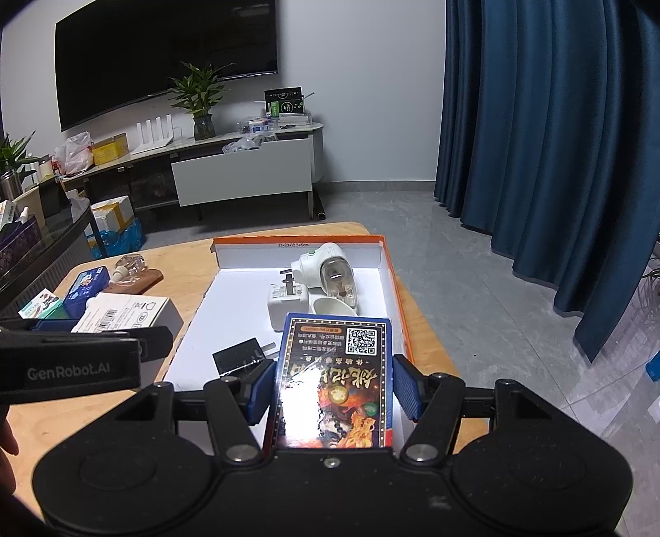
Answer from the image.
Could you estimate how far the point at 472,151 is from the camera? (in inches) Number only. 50.8
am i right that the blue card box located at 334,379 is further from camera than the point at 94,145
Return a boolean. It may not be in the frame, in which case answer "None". False
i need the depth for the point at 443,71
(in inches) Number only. 51.9
